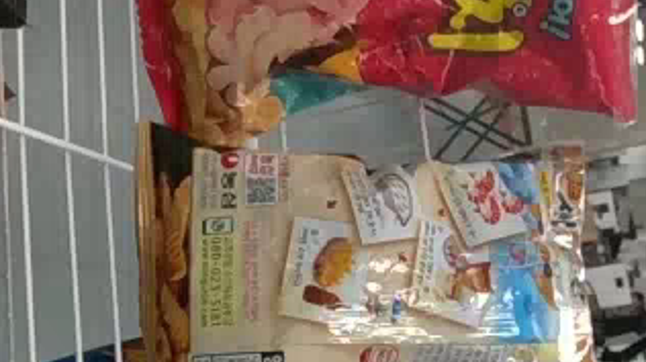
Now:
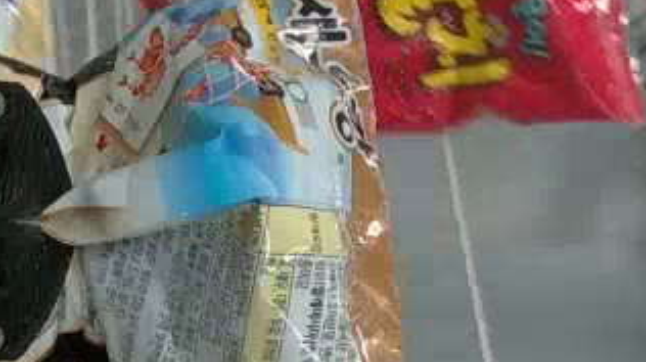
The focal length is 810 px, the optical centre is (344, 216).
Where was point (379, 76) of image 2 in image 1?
[392, 25]
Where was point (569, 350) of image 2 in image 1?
hidden
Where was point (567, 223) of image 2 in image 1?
hidden
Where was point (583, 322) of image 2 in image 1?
hidden
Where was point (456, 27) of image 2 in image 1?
out of view
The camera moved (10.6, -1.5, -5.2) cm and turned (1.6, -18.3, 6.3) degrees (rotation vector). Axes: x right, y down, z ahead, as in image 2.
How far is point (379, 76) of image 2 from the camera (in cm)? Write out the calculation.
Match in image 1: (392, 25)
Lens distortion: small
Corrected for the turn = (392, 25) rotated by (-1.6, 18.3, -6.3) degrees = (642, 17)
Shift in x = 642 - 379 = 263 px
Pixels from centre = 642 - 344 = 298 px
Depth = (focal length × move right - pixels from centre × move ahead) / shift = (810 × 10.6 - 298 × (-5.2)) / 263 = (8586 - (-1549.6)) / 263 = 10135.6 / 263 = 38.5 cm
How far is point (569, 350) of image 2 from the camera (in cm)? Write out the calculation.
Match in image 1: hidden, so can't triangulate
Depth by eye ≈ 303.3 cm
